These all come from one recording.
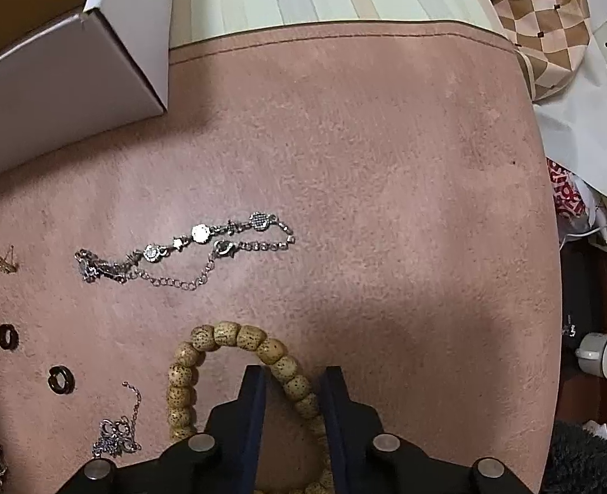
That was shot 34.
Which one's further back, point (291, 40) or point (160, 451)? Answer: Farther: point (291, 40)
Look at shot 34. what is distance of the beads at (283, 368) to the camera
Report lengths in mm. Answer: I'd say 122 millimeters.
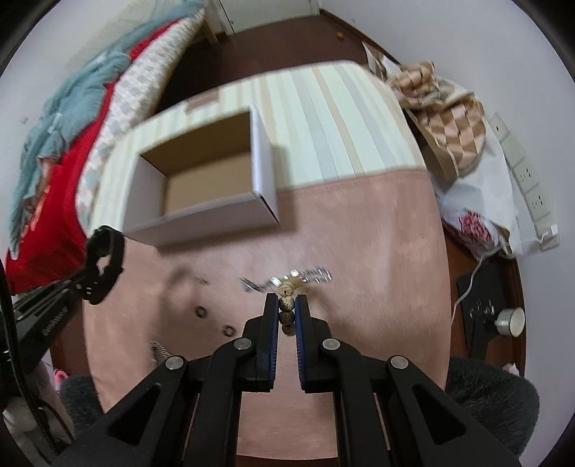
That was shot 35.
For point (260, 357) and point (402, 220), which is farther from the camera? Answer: Point (402, 220) is deeper.
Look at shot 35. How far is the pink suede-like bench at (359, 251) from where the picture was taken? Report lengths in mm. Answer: Roughly 220 millimeters.
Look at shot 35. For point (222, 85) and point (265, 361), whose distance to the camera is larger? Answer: Point (222, 85), I'd say.
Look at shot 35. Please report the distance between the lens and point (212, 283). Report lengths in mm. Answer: Roughly 242 millimeters from the viewpoint.
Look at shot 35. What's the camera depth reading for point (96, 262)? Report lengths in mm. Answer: Maybe 166 millimeters.
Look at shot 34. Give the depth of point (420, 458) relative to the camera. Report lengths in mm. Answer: 68 millimeters from the camera.
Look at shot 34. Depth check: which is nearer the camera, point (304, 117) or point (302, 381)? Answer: Point (302, 381) is closest.
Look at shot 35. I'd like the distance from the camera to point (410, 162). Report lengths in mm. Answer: About 233 millimeters from the camera.
